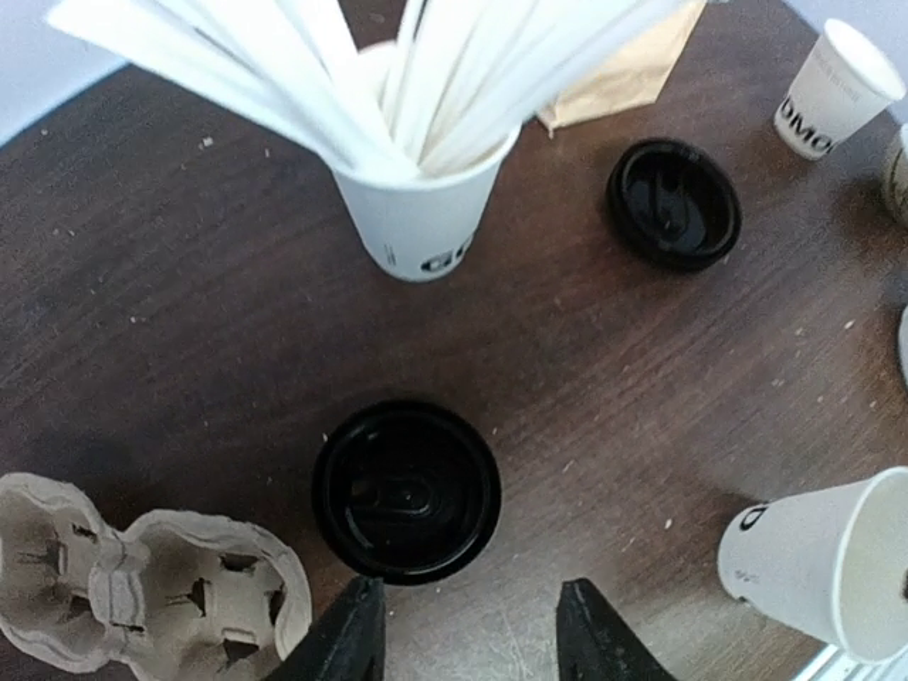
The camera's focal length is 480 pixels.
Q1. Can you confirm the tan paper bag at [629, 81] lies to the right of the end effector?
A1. Yes

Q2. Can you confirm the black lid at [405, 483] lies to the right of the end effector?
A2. No

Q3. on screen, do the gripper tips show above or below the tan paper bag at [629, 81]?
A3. In the 2D image, the gripper tips are below the tan paper bag at [629, 81].

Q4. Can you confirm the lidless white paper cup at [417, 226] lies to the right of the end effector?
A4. No

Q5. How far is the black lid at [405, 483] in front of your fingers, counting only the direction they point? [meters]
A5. Roughly 0.122 m.

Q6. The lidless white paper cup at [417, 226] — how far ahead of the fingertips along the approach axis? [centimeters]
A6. Still 14.1 cm.

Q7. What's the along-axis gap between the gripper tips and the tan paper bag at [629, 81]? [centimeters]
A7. Estimated 27.8 cm.

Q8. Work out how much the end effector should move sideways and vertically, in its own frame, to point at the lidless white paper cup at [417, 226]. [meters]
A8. You'd move 0.024 m to the left and 0.055 m up.

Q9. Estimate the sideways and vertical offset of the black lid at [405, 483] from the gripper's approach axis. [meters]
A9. Aligning the claw with the black lid at [405, 483] in the end effector's frame takes 0.033 m to the left and 0.068 m down.

